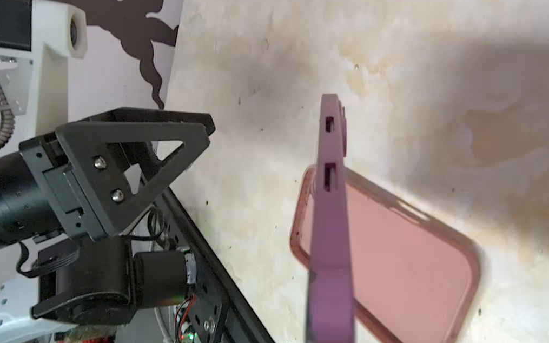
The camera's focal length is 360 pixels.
The surface at (x=191, y=206) sits 51 centimeters from the camera.
Between the surface at (x=91, y=277) and the surface at (x=457, y=269), the one that comes first in depth is the surface at (x=457, y=269).
Seen from the camera, the surface at (x=353, y=156) lies further off than the surface at (x=440, y=2) by about 5 centimeters.
